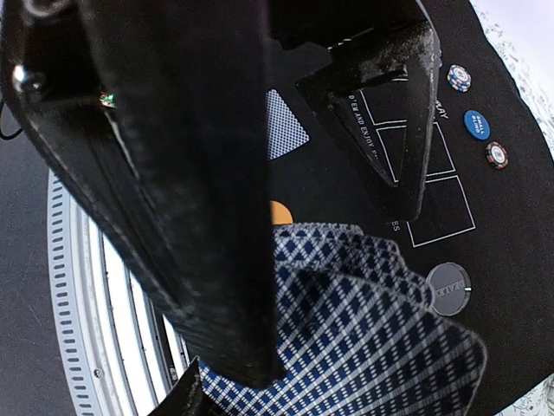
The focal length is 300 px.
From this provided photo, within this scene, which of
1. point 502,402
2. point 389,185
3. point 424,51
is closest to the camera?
point 424,51

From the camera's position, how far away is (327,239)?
6.5 cm

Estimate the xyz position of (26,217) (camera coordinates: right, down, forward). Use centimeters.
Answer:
(-33.3, 1.6, 29.1)

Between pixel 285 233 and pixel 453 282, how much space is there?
0.989 feet

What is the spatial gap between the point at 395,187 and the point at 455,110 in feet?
1.149

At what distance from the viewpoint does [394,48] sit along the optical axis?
98 mm

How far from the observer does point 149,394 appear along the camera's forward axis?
0.800ft

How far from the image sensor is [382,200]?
0.115 m

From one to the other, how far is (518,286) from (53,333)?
1.895 feet

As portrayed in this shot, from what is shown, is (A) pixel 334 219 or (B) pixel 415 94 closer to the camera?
(B) pixel 415 94

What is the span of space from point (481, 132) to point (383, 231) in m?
0.228

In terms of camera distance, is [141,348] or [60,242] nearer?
[141,348]

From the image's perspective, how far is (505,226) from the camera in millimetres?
309

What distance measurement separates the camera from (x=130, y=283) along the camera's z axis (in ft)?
0.913

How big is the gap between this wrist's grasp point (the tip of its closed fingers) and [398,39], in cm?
12.6

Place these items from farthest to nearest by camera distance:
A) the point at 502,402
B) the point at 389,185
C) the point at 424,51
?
the point at 502,402
the point at 389,185
the point at 424,51

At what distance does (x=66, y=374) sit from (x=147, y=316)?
139 mm

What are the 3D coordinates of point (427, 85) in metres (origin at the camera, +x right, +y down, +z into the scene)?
(0.054, -0.044, 0.093)

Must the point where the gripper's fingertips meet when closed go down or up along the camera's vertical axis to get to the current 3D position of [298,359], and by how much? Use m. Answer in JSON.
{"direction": "up", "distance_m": 0.022}

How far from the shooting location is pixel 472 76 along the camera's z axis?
38.3 cm

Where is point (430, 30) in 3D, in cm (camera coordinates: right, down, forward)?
(5.7, -6.6, 8.7)

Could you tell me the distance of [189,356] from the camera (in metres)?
0.260

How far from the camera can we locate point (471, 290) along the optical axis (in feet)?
0.935

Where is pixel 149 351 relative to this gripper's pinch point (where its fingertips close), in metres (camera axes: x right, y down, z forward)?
(-0.135, 0.098, 0.166)

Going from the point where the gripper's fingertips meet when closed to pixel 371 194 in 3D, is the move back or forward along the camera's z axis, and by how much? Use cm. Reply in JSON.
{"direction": "forward", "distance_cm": 2.4}

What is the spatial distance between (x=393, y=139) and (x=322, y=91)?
0.246 meters

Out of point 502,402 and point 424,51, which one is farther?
point 502,402
